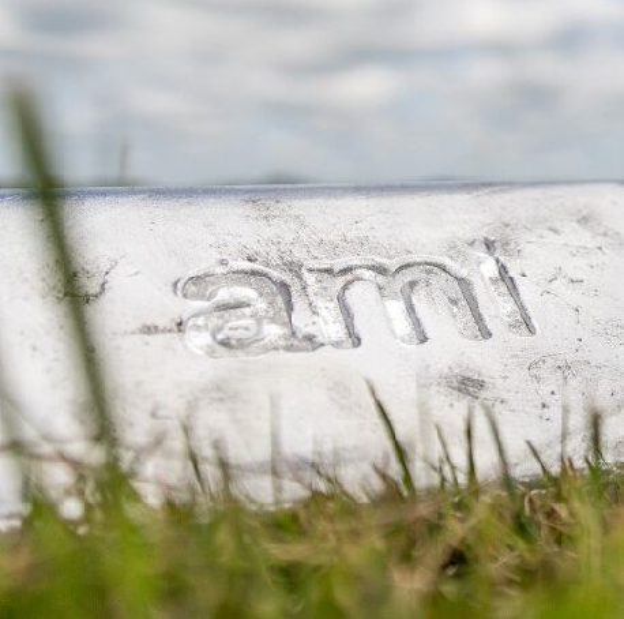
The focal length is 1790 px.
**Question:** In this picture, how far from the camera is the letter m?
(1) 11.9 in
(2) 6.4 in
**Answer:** (1)

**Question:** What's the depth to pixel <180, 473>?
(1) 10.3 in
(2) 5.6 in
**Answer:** (1)

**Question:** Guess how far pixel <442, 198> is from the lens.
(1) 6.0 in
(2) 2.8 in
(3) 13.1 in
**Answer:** (3)

